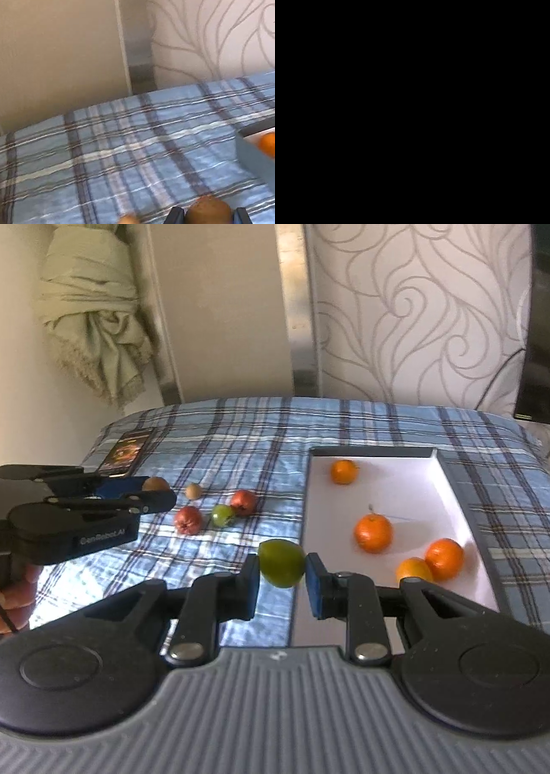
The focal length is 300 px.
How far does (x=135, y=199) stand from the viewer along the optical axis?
13.22 inches

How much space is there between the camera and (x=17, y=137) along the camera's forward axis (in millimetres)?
489

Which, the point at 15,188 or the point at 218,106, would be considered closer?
the point at 15,188

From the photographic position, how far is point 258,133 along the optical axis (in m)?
0.364

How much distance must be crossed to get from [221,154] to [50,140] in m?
0.264

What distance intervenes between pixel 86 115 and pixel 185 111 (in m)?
0.164

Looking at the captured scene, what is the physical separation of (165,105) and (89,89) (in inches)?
7.21

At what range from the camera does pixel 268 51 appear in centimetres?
72.0

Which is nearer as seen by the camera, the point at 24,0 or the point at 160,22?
the point at 24,0

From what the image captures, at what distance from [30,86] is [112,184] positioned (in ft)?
1.049

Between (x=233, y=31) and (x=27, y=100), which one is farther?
(x=233, y=31)

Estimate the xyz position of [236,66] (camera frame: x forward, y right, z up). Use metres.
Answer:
(0.723, 0.239, 0.115)

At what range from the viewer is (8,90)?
57.9 centimetres

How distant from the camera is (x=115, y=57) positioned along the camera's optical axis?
601 mm

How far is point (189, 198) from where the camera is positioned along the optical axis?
12.57 inches

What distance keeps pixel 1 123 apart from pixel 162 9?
413 millimetres

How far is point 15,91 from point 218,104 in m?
0.394

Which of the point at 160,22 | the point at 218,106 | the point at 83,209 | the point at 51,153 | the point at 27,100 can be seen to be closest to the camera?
the point at 83,209

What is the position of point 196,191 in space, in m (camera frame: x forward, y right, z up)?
(0.326, 0.064, -0.088)

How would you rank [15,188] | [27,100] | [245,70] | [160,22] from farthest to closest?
1. [245,70]
2. [160,22]
3. [27,100]
4. [15,188]

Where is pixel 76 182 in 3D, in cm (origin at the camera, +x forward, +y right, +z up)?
(38.3, -8.1, -8.8)

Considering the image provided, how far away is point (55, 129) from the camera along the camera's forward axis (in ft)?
1.603

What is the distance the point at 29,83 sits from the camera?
58.4 centimetres
